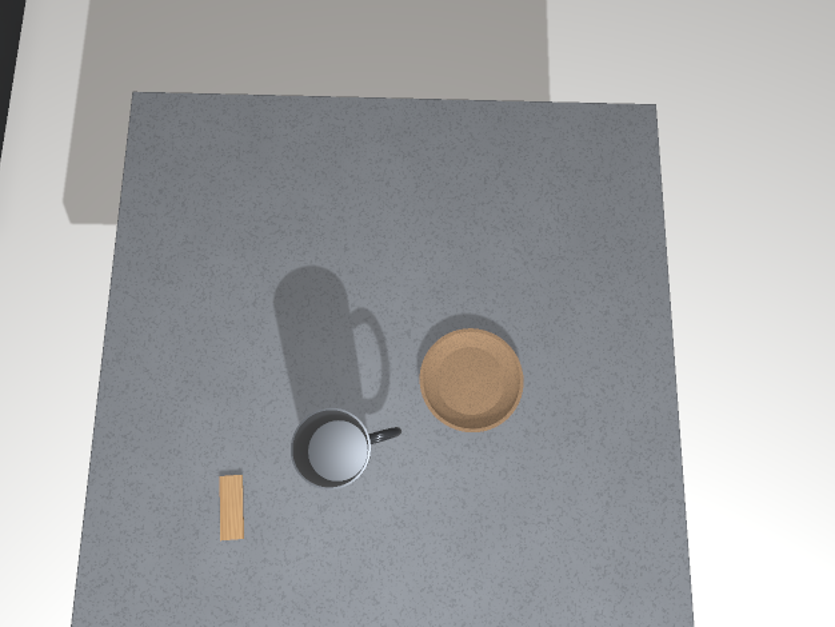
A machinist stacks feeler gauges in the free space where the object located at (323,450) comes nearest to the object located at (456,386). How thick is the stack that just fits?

Roughly 55 millimeters

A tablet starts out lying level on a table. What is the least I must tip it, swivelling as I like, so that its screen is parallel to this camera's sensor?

Roughly 13°

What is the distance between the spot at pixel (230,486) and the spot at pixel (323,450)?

Roughly 121 millimeters

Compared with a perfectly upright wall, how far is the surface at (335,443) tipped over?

Roughly 90°

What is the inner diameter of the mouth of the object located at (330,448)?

Roughly 83 millimeters

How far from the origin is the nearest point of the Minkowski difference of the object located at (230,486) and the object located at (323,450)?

Roughly 81 millimeters

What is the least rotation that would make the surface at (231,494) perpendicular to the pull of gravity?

Roughly 0°

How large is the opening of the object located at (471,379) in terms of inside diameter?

Roughly 123 millimeters

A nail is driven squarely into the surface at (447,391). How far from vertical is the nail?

Roughly 1°

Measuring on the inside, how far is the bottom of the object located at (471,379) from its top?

Roughly 10 millimeters

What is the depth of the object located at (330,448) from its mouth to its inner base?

Roughly 106 millimeters

